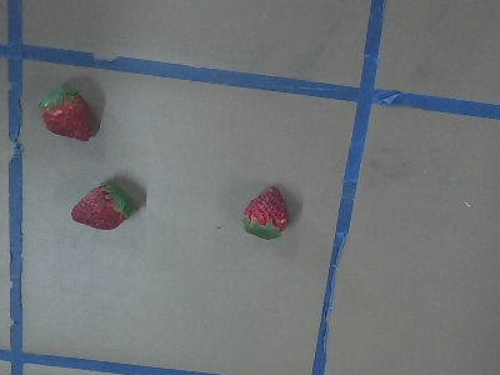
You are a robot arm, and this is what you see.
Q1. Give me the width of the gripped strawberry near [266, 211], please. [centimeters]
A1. 3.2 centimeters.

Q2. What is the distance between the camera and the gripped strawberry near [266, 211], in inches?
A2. 15.7 inches.

